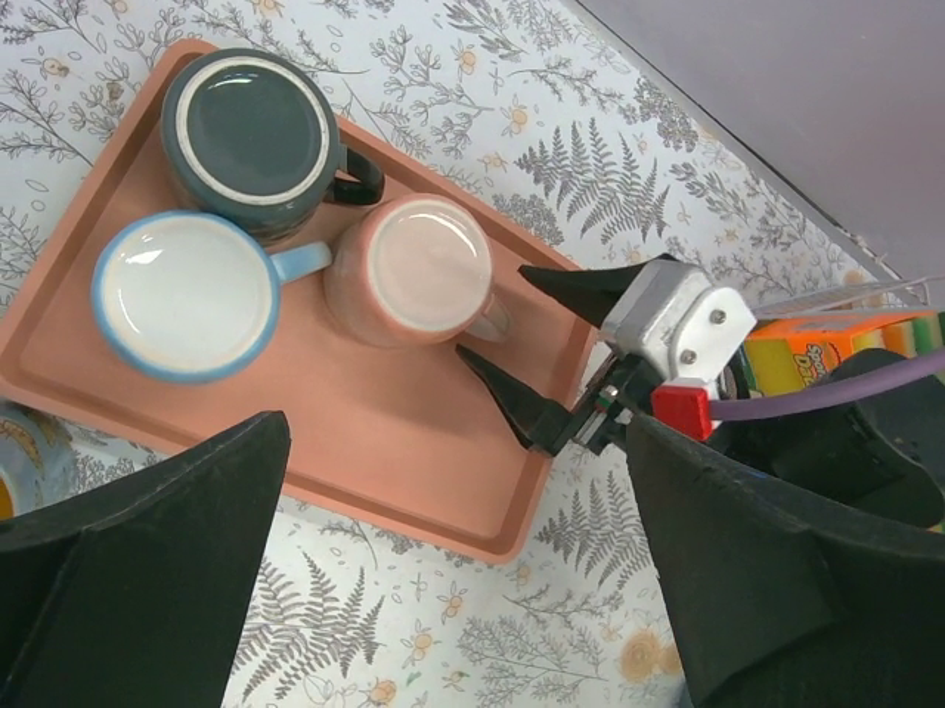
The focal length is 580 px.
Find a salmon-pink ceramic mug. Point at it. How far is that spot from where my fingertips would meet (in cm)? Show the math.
Where the fingertips would meet: pixel (455, 429), depth ≈ 14.9 cm
Salmon-pink ceramic mug: pixel (408, 279), depth ≈ 30.9 cm
Ahead = object depth − fingertip depth = 30.9 − 14.9 = 16.0 cm
Right of the fingertips ≈ -2.7 cm
Down from the fingertips ≈ -6.1 cm
Straight-line distance = √(ahead² + right² + down²) = √(16.0² + (-2.7)² + (-6.1)²) = 17.3 cm
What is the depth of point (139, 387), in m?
0.337
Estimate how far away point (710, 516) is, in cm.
10.1
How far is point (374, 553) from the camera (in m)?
0.412
